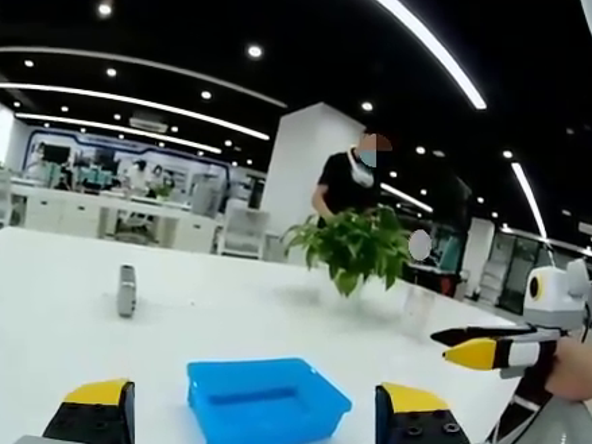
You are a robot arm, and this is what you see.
The depth at the potted plant at pixel (358,250) is 0.74 metres.
Going straight from point (283,312) to the container at pixel (262,404) covers 0.39 metres.
From the camera, point (274,200) is more distant than the container at pixel (262,404) by 3.56 metres.
From the lens, point (153,429) is about 0.21 metres away.
Between point (283,312) and point (104,91), the greater distance from the camera belongs to point (104,91).
The picture puts point (186,302) at a depth of 0.58 metres.
From the lens, point (275,441) is about 0.22 metres away.
The estimated depth of point (140,51) from the camera is 2.73 metres.
